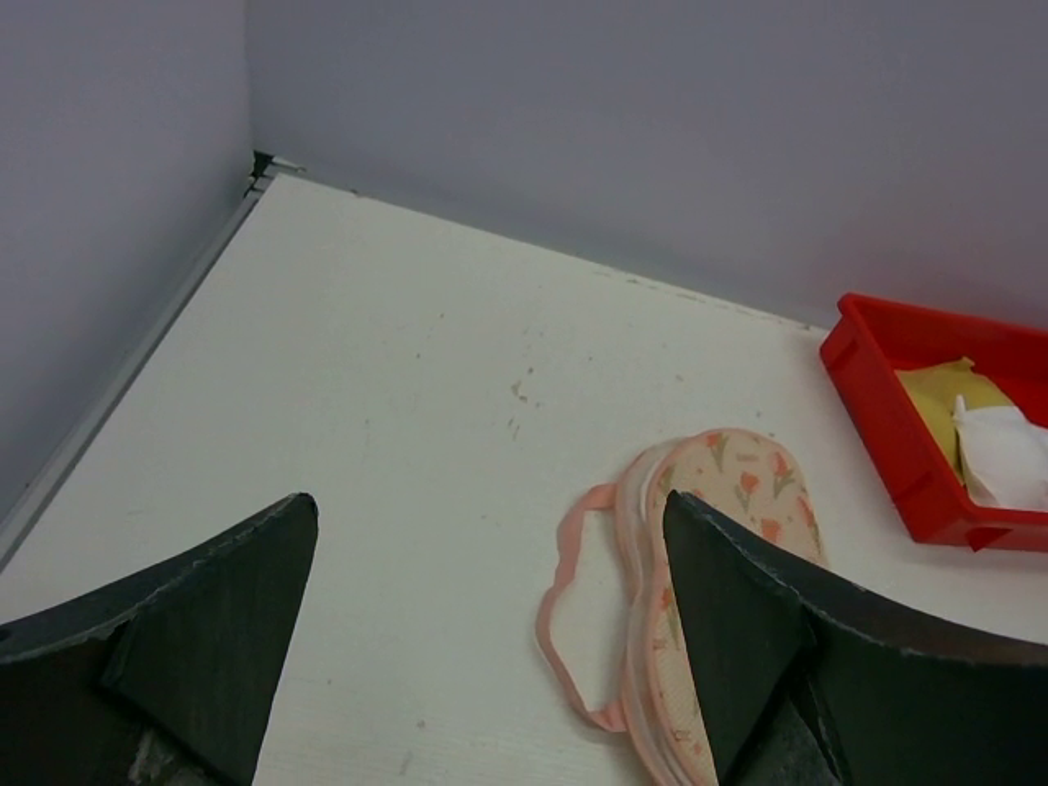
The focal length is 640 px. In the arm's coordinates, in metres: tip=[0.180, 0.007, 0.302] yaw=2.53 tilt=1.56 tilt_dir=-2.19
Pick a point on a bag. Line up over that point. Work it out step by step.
Bag: pixel (744, 474)
Going straight down, the gripper lands at: (388, 769)
Offset right in the picture ≈ 0.260 m
Offset up in the picture ≈ 0.224 m
Picture right, in the arm's axes = (cos(yaw), sin(yaw)) = (cos(2.53), sin(2.53)) = (-0.819, 0.574)
Picture up, in the arm's axes = (-sin(yaw), cos(yaw)) = (-0.574, -0.819)
Move = offset right × picture right + offset up × picture up = 0.260 × (-0.819, 0.574) + 0.224 × (-0.574, -0.819) = (-0.342, -0.034) m
New position = tip + move = (0.180, 0.007) + (-0.342, -0.034) = (-0.162, -0.027) m
Distance to move = √((-0.342)² + (-0.034)²) = 0.344 m
Lined up before moving (within 0.02 m)? 0.344 ≥ 0.02, so no
